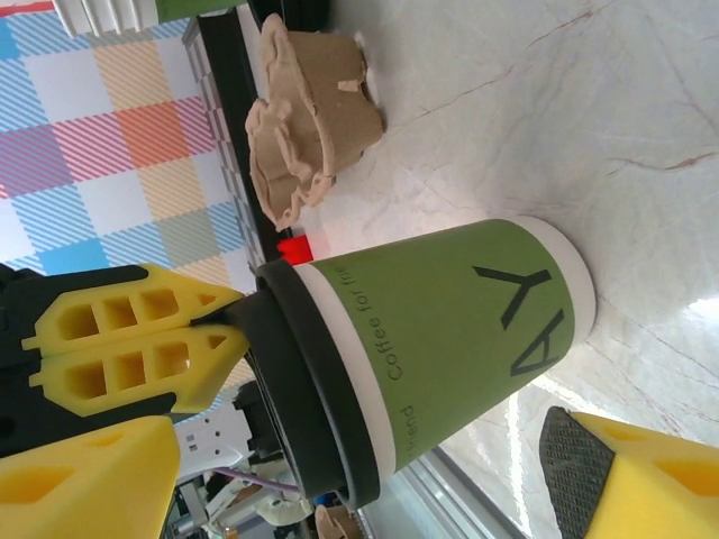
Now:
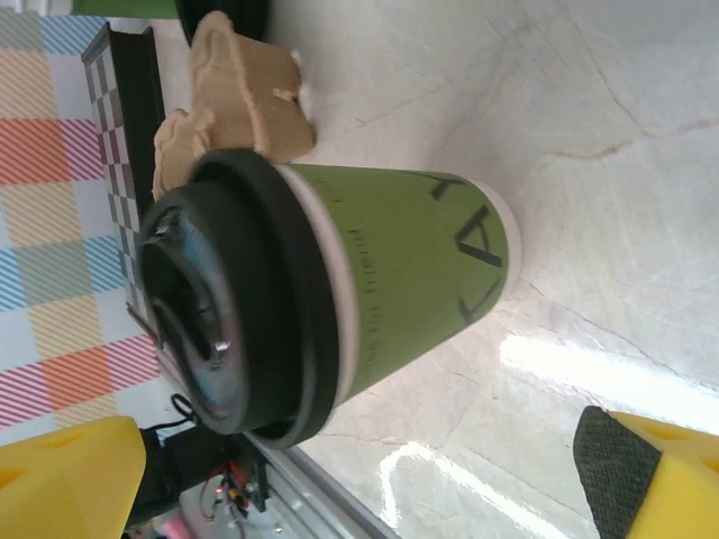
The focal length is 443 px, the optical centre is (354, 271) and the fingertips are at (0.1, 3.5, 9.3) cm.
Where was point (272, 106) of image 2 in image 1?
[337, 102]
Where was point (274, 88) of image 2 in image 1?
[339, 81]
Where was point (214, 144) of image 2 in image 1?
[292, 133]
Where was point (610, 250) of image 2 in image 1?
[688, 274]
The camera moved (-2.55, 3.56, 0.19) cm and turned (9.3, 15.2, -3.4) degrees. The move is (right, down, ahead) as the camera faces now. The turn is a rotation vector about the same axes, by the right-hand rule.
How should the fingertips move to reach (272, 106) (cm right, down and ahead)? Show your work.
Match in image 1: (337, 102)
Lens distortion: small
With the camera's turn undone = (337, 102) rotated by (-9.3, -15.2, 3.4) degrees = (227, 171)
Parallax in y = 171 − 106 = 65 px
Pixels from centre = 171 − 271 = -100 px
Depth = (focal length × move down − pixels from centre × move ahead) / parallax = (443 × 3.56 − (-100) × 0.19) / 65 = (1577.08 − (-19)) / 65 = 1596.08 / 65 = 24.6 cm
Right of the camera = (x − centre x) × depth / focal length = (272 − 354) × 24.6 / 443 = -4.6 cm
Down from the camera = (y − centre y) × depth / focal length = (106 − 271) × 24.6 / 443 = -9.2 cm
Offset = (right, down, depth) − fingertips = (-4.6, -9.2, 24.6) − (0.1, 3.5, 9.3) = (-4.7, -12.7, 15.3) cm
Would closing now pinch that exact spot? no
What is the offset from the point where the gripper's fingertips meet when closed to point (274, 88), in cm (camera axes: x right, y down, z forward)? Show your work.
Match in image 1: (339, 81)
Lens distortion: small
With the camera's turn undone = (339, 81) rotated by (-9.3, -15.2, 3.4) degrees = (231, 152)
Parallax in y = 152 − 88 = 64 px
Pixels from centre = 152 − 271 = -119 px
Depth = (focal length × move down − pixels from centre × move ahead) / parallax = (443 × 3.56 − (-119) × 0.19) / 64 = (1577.08 − (-22.61)) / 64 = 1599.69 / 64 = 25.0 cm
Right of the camera = (x − centre x) × depth / focal length = (274 − 354) × 25.0 / 443 = -4.5 cm
Down from the camera = (y − centre y) × depth / focal length = (88 − 271) × 25.0 / 443 = -10.3 cm
Offset = (right, down, depth) − fingertips = (-4.5, -10.3, 25.0) − (0.1, 3.5, 9.3) = (-4.6, -13.8, 15.7) cm
Would closing now pinch that exact spot? no
